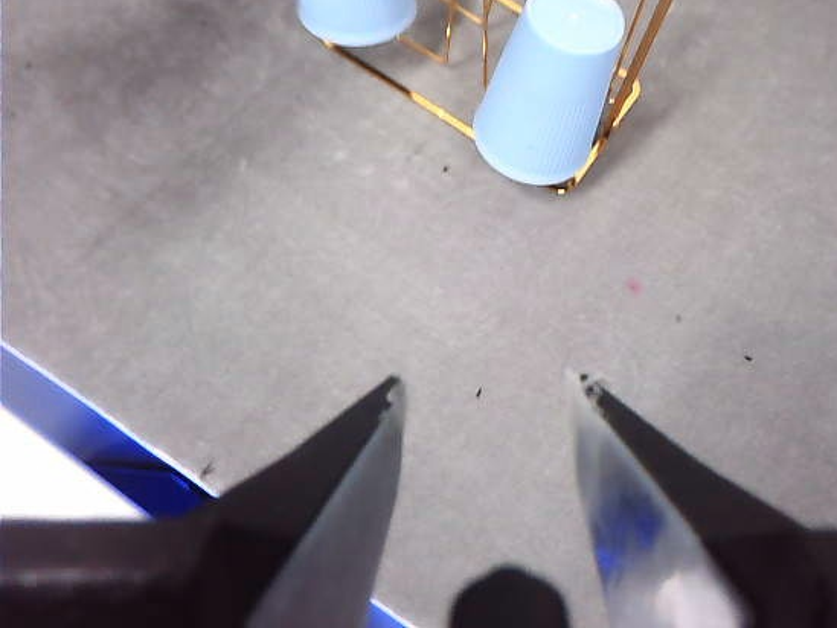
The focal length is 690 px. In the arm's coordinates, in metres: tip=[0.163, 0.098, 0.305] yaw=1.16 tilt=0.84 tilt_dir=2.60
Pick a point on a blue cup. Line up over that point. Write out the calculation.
Blue cup: at (357, 2)
Where the gripper would land: (414, 529)
Offset right in the picture ≈ -0.061 m
Offset up in the picture ≈ 0.304 m
Picture right, in the arm's axes = (cos(yaw), sin(yaw)) = (cos(1.16), sin(1.16)) = (0.399, 0.917)
Picture up, in the arm's axes = (-sin(yaw), cos(yaw)) = (-0.917, 0.399)
Move = offset right × picture right + offset up × picture up = -0.061 × (0.399, 0.917) + 0.304 × (-0.917, 0.399) = (-0.303, 0.065) m
Goal = tip + move = (0.163, 0.098) + (-0.303, 0.065) = (-0.140, 0.163) m
Length of the move = √((-0.303)² + 0.065²) = 0.310 m
Lined up before moving (within 0.02 m)? 0.310 ≥ 0.02, so no
